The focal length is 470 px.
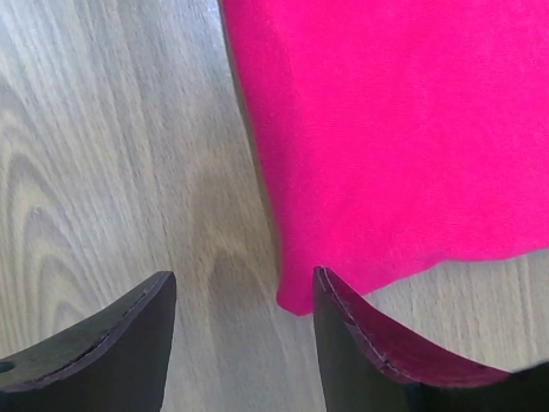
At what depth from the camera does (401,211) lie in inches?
7.40

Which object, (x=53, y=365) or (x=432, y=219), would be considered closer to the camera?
(x=53, y=365)

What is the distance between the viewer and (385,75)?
0.18 m

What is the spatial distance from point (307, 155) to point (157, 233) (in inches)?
2.64

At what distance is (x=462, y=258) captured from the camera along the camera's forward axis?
0.20 m

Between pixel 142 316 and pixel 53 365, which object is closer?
pixel 53 365

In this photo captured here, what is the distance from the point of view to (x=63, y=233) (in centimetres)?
18.3

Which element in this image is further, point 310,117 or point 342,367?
point 310,117

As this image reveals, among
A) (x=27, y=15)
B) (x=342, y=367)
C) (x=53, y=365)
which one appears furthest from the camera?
(x=27, y=15)

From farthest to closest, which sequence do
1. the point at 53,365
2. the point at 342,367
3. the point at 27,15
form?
the point at 27,15
the point at 342,367
the point at 53,365

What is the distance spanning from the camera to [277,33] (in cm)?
16.8

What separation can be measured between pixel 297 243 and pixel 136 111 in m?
0.08

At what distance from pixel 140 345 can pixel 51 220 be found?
4.01 inches

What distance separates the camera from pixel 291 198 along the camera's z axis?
18.3 cm

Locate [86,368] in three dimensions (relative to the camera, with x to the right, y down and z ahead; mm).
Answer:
(-30, 26, 73)

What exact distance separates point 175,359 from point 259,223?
0.07m

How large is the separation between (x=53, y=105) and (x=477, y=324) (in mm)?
199

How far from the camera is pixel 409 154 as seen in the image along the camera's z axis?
0.602ft

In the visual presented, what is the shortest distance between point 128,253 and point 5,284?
0.168 feet

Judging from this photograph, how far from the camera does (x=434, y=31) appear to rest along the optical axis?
0.18m

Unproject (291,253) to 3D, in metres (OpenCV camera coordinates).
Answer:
(0.007, 0.019, 0.188)

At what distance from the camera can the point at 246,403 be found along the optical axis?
7.91 inches

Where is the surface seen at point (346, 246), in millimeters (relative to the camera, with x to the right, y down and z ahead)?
(28, 16, 187)
